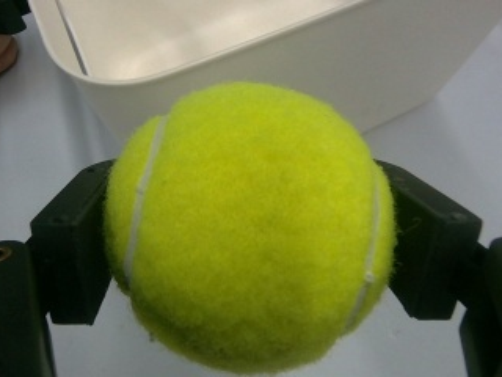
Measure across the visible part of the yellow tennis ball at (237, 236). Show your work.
Real span: about 5.9 cm
Edge pixels: (132, 303), (369, 153)
Span in the image = sqrt((369 - 132)^2 + (303 - 153)^2) = 280 px
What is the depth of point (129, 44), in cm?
29.7
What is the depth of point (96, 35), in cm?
26.9
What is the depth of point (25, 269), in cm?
6.5
